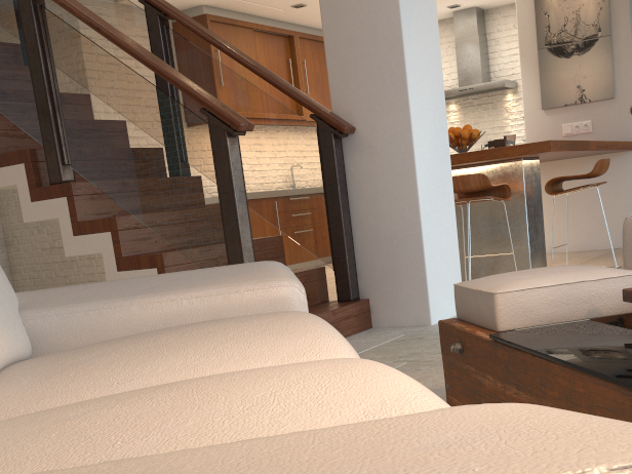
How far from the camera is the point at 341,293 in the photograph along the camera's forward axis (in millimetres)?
4762

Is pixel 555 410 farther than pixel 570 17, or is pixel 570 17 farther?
pixel 570 17

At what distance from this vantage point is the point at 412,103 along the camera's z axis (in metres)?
4.61

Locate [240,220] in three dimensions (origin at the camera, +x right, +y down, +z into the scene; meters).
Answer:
(-0.33, -0.07, 3.97)

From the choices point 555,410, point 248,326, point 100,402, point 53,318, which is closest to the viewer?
point 555,410

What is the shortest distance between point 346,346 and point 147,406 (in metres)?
0.57

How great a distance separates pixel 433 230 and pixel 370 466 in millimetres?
4298

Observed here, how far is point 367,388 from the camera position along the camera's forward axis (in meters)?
1.02

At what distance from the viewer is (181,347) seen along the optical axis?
1.65 meters

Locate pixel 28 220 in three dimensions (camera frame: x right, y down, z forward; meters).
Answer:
(-1.44, -0.07, 4.63)

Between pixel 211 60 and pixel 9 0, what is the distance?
3.45ft

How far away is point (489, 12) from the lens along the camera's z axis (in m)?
11.5

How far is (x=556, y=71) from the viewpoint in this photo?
27.4ft

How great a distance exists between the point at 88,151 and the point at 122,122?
26 centimetres

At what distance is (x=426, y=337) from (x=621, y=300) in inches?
80.9

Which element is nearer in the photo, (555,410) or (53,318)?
(555,410)

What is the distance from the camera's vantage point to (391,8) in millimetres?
4588

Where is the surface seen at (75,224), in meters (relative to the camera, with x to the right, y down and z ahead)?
(-1.17, -0.05, 4.46)

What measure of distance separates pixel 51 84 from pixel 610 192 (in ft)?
17.7

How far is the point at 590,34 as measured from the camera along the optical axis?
8171mm

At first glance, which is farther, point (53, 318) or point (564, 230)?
point (564, 230)

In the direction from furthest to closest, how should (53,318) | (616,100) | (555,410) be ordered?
(616,100)
(53,318)
(555,410)

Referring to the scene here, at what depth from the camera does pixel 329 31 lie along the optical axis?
15.7ft
